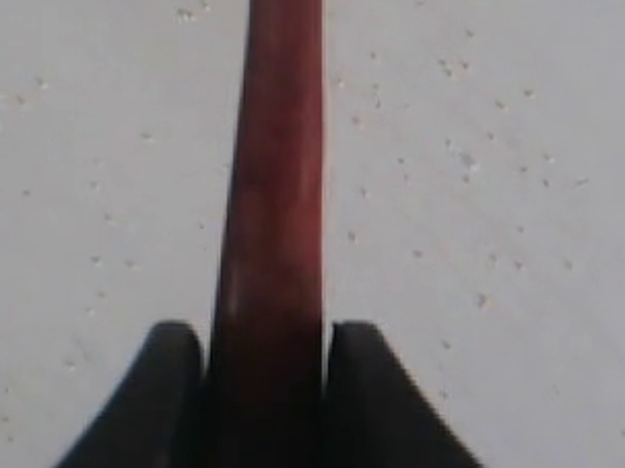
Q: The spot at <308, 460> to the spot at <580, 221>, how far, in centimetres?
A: Somewhere around 20.9 centimetres.
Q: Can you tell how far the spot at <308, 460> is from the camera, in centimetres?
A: Looks like 11.0 centimetres.
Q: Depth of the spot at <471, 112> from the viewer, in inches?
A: Approximately 11.4 inches.
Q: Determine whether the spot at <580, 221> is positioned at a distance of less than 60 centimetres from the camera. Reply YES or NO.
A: YES
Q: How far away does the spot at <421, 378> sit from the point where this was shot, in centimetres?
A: It's 31.0 centimetres away.
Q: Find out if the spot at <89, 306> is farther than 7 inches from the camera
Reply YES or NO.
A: YES
